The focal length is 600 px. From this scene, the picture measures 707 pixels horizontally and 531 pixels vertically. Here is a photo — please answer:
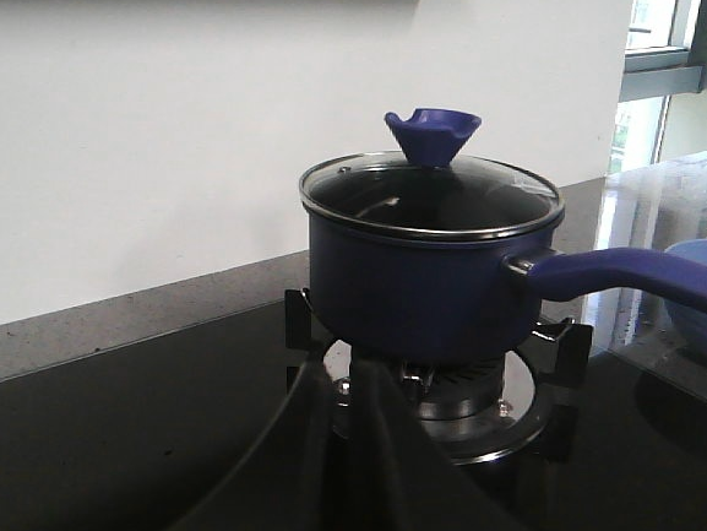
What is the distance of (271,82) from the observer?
0.572 metres

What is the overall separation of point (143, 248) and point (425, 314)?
0.326m

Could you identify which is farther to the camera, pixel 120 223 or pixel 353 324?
pixel 120 223

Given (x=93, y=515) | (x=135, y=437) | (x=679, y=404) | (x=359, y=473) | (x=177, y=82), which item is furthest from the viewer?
(x=177, y=82)

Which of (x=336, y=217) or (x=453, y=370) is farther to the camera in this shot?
(x=453, y=370)

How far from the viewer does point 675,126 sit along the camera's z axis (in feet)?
5.462

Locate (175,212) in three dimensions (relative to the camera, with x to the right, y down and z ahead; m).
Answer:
(-0.167, -0.050, 0.566)

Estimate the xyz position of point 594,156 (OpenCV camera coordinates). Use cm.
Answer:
(36.0, -16.3, 90.7)

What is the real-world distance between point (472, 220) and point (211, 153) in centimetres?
31.8

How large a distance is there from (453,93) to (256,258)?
303 millimetres

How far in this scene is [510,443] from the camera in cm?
38.2

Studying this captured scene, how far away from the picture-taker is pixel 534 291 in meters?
0.328

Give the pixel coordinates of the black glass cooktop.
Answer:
(98, 454)

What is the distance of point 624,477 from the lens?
0.370m

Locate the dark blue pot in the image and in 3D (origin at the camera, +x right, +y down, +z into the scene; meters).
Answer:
(430,277), at (0.042, 0.007, 0.329)

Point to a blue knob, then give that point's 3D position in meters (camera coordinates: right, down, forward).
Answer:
[433, 135], at (0.046, -0.075, 0.346)

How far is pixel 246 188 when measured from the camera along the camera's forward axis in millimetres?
599

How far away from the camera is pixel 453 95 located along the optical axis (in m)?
0.708

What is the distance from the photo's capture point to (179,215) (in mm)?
569

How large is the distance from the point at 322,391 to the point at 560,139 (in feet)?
2.710

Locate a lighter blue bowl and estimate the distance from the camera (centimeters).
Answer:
[702,330], 45.8 centimeters
